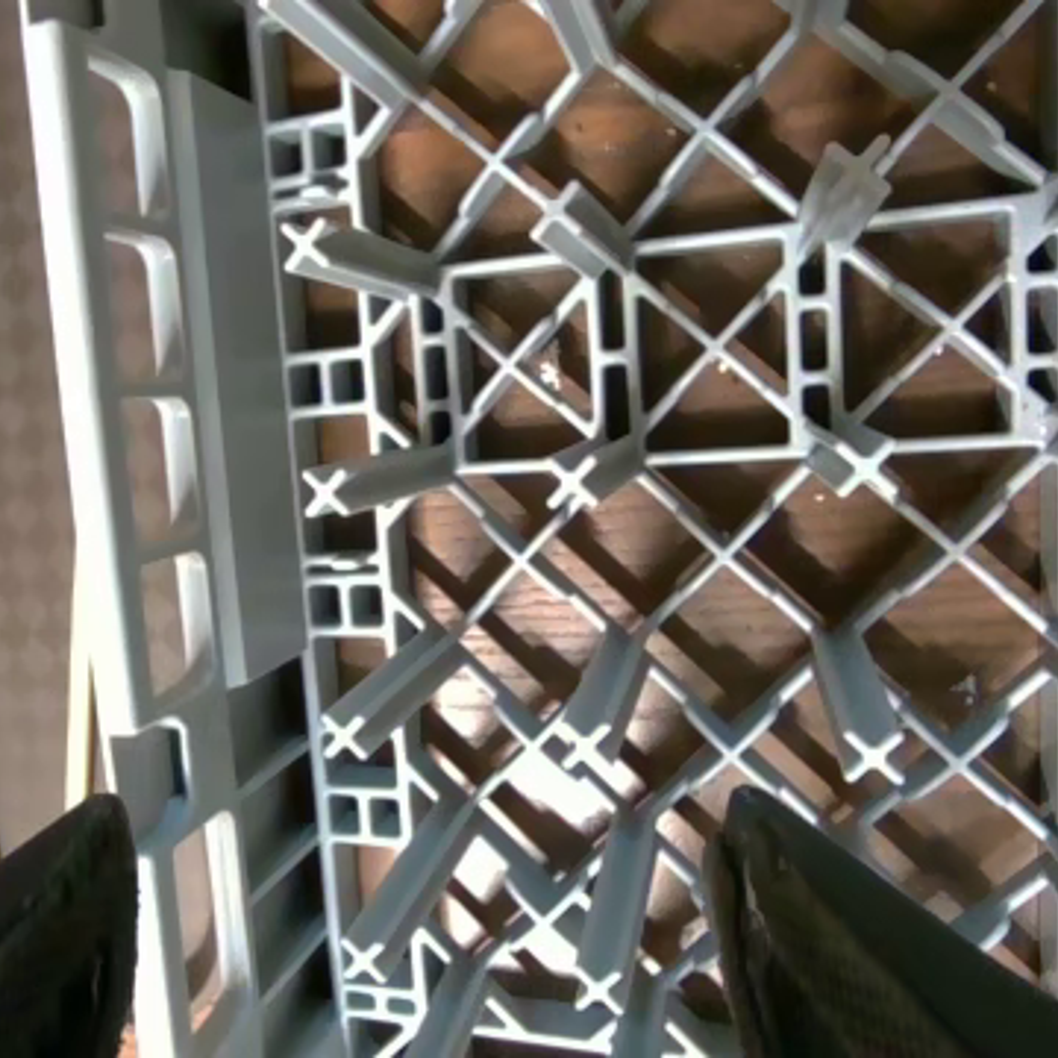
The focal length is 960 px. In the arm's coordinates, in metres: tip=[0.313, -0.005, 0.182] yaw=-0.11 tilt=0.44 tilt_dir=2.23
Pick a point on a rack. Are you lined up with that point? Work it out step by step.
Rack: at (712, 442)
Spot straight below the gripper: (620, 573)
Offset right in the picture ≈ 0.024 m
Offset up in the picture ≈ 0.038 m
Picture right, in the arm's axes = (cos(yaw), sin(yaw)) = (cos(-0.11), sin(-0.11)) = (0.994, -0.110)
Picture up, in the arm's axes = (-sin(yaw), cos(yaw)) = (0.110, 0.994)
Move = offset right × picture right + offset up × picture up = 0.024 × (0.994, -0.110) + 0.038 × (0.110, 0.994) = (0.028, 0.035) m
New position = tip + move = (0.313, -0.005) + (0.028, 0.035) = (0.341, 0.030) m
Distance to move = √(0.028² + 0.035²) = 0.045 m
Lined up (within 0.02 m)? 0.045 ≥ 0.02, so no
